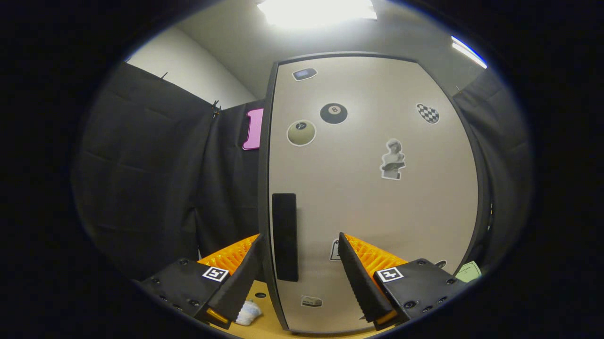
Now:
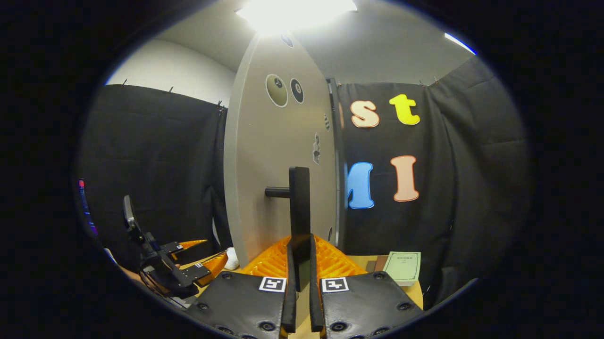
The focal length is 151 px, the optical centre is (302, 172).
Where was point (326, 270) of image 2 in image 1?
on the gripper
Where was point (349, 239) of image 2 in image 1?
hidden
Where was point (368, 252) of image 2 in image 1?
hidden
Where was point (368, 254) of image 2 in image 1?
hidden
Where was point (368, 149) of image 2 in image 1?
hidden
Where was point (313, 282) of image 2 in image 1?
on the gripper
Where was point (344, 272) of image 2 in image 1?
on the gripper
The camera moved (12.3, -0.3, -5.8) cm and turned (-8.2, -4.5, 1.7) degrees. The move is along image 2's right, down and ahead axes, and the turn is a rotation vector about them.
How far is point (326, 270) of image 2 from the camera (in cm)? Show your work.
In image 1: it moves with the camera, so can't triangulate
Depth by eye ≈ 7.8 cm
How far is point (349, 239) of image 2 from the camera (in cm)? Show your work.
In image 1: hidden, so can't triangulate
Depth by eye ≈ 80.9 cm
